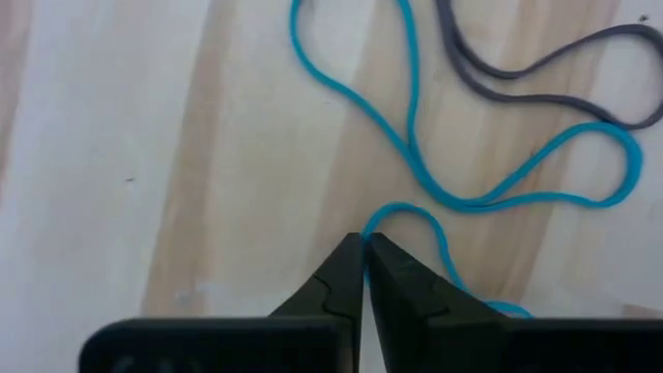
When you look at this photo, can you tell me which of the two, the surface at [293, 309] or the surface at [356, 233], is positioned farther away from the camera that took it?
Answer: surface at [356, 233]
Tell me the distance from the viewpoint to the surface at [378, 26]. In centimeters, please. Leave out the unit.
Answer: 10.2
Tell me the distance from the camera to the surface at [290, 341]. In centimeters, please. Leave out the unit.
Answer: 3.5
